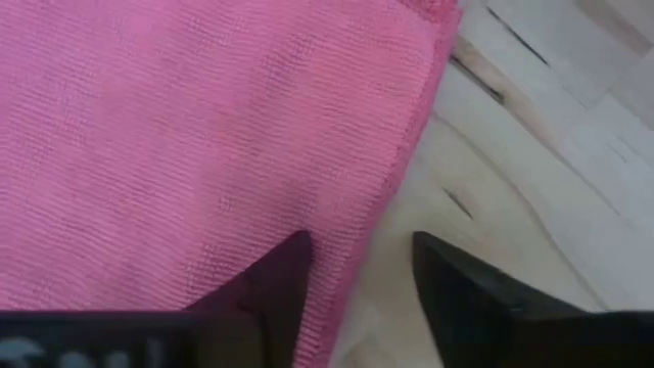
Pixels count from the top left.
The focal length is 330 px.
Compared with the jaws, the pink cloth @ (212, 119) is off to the left.
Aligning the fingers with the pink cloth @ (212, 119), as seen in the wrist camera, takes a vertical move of 39 millimetres up.
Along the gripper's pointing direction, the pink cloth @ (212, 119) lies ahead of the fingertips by 7 millimetres.
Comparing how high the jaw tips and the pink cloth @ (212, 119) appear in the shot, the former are lower.
